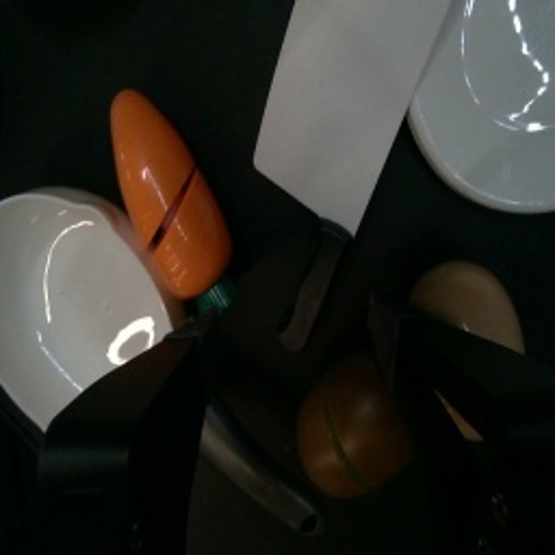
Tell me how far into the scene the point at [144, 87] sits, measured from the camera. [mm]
148 millimeters.
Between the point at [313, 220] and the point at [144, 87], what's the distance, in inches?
3.4 inches.
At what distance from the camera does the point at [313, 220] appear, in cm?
14.6 centimeters.
